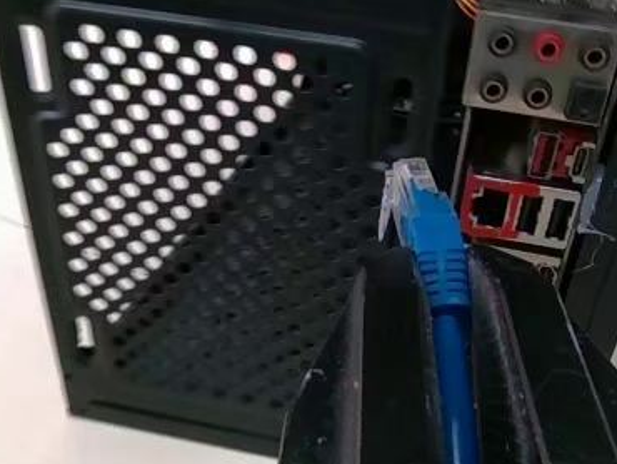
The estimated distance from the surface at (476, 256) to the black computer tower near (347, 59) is 94mm.
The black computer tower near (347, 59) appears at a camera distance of 167mm.
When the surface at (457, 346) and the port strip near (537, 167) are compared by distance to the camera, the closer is the surface at (457, 346).
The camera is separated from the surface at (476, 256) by 86mm.
